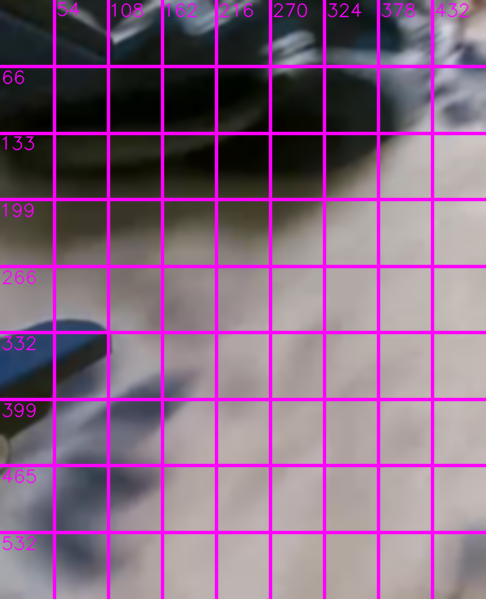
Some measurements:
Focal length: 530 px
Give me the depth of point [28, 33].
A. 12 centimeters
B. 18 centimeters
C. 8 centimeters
C.
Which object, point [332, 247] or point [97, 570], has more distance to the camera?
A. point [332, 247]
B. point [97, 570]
A.
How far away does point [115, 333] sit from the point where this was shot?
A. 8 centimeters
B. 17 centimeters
B.
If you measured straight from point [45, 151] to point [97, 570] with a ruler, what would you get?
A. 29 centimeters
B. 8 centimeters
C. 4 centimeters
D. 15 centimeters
D.
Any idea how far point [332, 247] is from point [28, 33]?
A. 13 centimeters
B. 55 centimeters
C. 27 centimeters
A.
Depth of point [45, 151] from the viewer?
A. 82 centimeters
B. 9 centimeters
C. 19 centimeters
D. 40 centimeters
C.
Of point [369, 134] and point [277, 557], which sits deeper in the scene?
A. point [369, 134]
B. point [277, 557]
A.
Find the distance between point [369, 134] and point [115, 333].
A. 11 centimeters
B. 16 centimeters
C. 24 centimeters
A.
